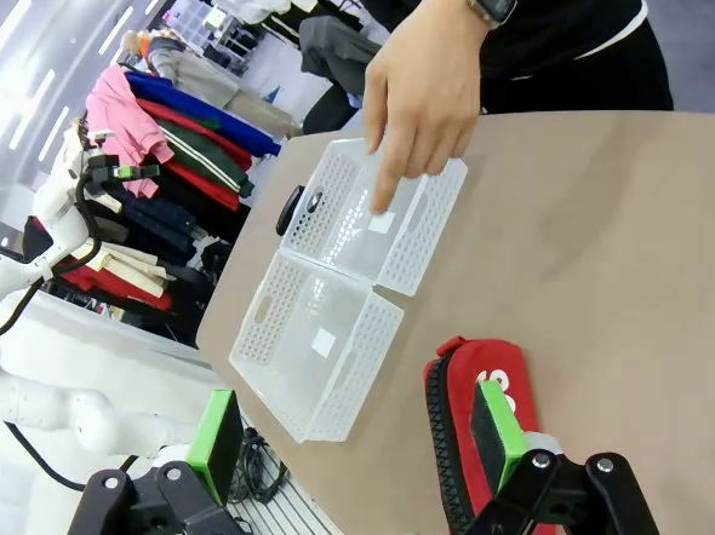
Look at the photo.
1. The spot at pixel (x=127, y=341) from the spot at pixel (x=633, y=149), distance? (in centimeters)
226.1cm
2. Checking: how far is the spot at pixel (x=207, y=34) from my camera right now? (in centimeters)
440.5cm
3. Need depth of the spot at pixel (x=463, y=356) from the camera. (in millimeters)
371mm
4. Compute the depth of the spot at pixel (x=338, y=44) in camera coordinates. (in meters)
1.811m
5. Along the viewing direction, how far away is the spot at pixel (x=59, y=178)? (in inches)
32.6in
